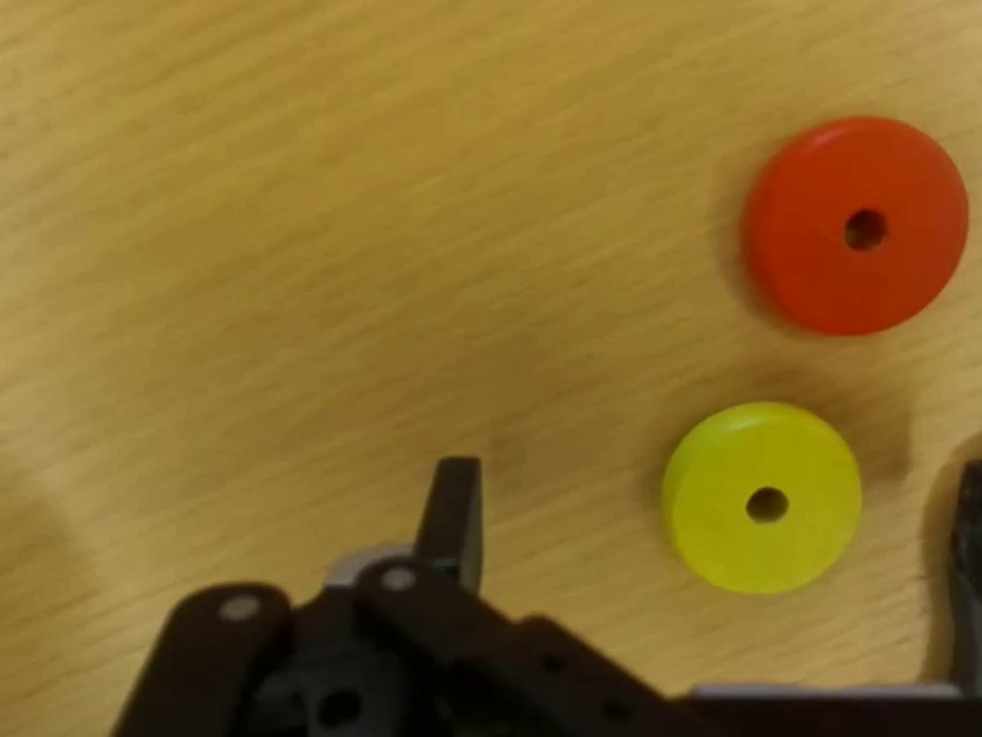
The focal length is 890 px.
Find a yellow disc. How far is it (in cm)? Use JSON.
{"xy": [763, 491], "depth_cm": 17.1}
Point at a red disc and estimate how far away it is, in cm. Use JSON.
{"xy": [860, 212], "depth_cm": 15.0}
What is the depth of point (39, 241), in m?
0.154
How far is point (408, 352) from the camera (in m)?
0.163
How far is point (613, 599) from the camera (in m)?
0.182
